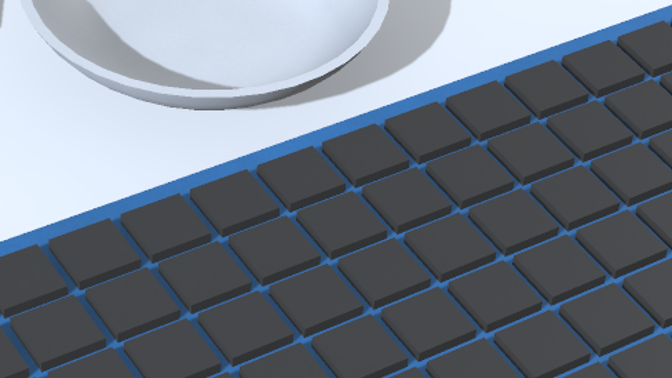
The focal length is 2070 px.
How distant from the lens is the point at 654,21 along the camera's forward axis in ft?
1.889

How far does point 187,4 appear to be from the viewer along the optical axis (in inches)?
22.97

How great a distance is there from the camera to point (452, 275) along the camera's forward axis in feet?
1.619

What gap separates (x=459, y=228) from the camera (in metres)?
0.503

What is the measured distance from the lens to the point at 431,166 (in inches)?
20.45

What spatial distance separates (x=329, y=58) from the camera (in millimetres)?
559

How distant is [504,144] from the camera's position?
1.731 ft

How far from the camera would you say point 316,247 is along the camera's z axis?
49.9cm

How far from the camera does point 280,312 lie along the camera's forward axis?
48.2cm
